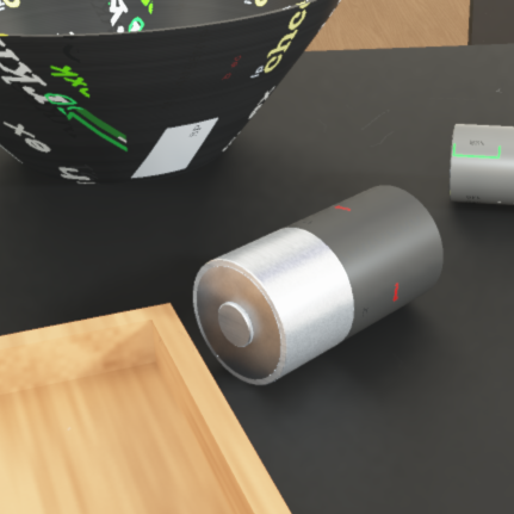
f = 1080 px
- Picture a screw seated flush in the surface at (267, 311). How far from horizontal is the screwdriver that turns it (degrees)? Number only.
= 1
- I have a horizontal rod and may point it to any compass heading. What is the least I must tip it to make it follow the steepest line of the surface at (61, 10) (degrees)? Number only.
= 52
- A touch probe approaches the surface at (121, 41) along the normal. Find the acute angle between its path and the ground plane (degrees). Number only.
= 32
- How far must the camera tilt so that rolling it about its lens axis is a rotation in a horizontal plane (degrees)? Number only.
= 64
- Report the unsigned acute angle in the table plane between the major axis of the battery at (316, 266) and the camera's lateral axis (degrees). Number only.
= 44
